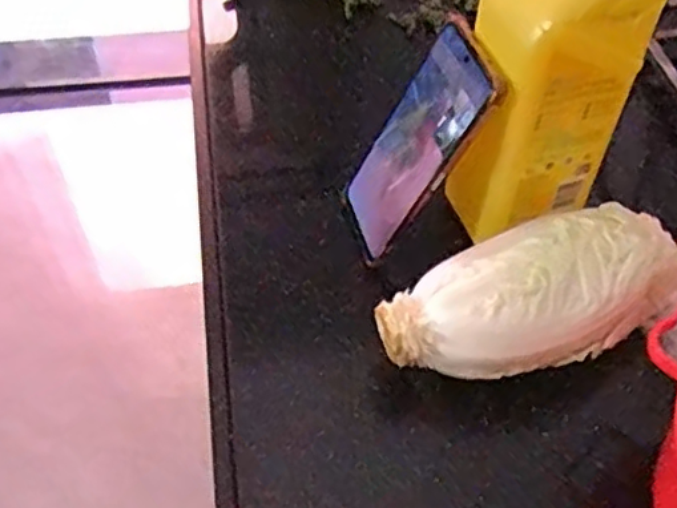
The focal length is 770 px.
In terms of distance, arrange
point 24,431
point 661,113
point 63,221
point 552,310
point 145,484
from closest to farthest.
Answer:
point 552,310 → point 661,113 → point 145,484 → point 24,431 → point 63,221

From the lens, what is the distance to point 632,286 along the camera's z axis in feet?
1.451

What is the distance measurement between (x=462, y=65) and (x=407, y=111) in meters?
0.061

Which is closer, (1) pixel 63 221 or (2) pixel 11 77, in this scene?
(1) pixel 63 221

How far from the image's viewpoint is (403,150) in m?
0.514

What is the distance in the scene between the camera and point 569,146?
48.3cm

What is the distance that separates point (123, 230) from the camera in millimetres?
2041

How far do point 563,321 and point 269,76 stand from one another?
478 mm

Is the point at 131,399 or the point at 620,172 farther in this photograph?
the point at 131,399

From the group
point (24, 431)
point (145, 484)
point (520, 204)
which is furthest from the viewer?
point (24, 431)

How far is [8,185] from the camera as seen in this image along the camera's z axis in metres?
1.793

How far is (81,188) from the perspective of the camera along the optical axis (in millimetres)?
1959

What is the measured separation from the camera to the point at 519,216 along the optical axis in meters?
0.517

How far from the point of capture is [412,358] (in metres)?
0.448

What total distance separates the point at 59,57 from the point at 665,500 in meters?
2.095

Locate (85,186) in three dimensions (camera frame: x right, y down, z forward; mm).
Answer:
(-645, -171, 1967)

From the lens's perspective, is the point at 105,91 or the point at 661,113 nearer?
the point at 661,113

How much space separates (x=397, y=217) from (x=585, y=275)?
13.2cm

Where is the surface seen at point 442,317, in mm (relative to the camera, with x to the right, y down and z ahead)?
(61, 37, 446)

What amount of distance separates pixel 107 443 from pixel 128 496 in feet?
0.388

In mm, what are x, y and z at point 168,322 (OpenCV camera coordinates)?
(-324, 130, 1464)

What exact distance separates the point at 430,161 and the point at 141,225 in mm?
1672

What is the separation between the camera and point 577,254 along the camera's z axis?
0.439 meters
